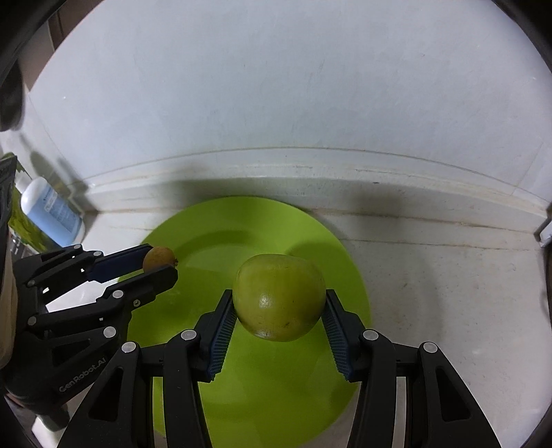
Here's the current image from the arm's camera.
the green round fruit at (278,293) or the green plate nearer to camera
The green round fruit.
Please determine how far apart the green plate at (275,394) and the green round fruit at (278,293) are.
Roughly 0.085 metres.
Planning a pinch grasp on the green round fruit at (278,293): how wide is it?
Roughly 0.045 metres.
